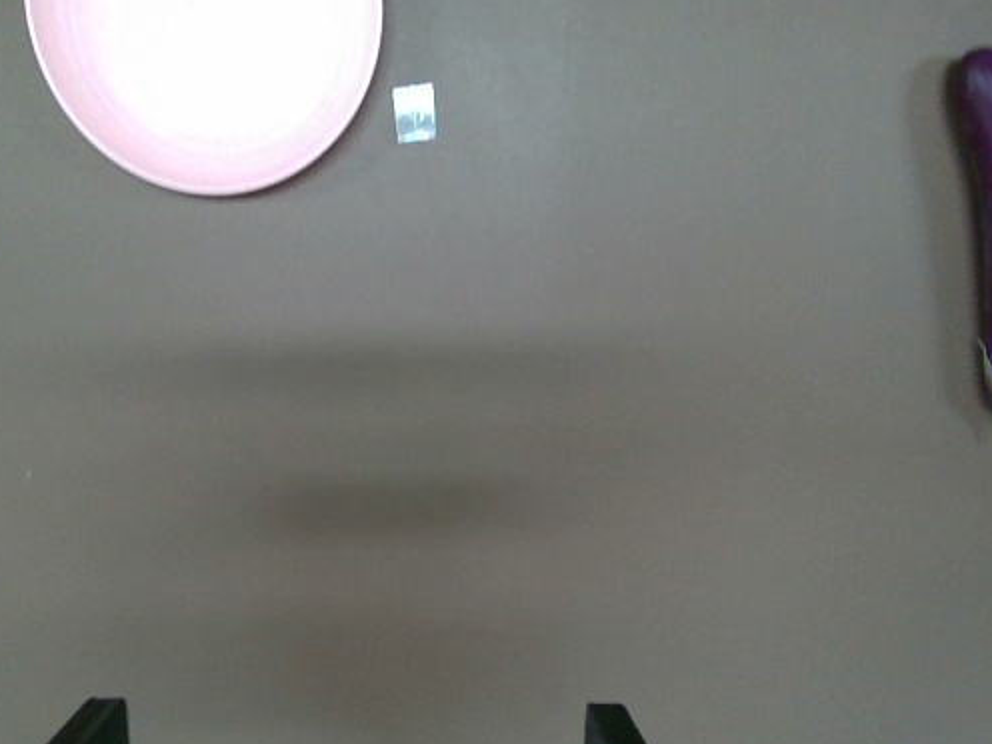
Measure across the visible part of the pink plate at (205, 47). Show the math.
Real size ≈ 18.8 cm
Edge pixels: (41, 66), (375, 66)
Apparent size = 375 - 41 = 334 px
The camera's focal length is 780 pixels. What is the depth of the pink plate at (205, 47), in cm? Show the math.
Depth = focal length · real size / apparent size = 780 · 18.8 / 334 = 43.9 cm
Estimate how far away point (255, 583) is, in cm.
54.4
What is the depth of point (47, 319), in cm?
49.5
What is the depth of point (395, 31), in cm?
45.4
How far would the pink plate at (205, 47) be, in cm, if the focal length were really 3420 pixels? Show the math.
Depth = focal length · real size / apparent size = 3420 · 18.8 / 334 = 192.5 cm
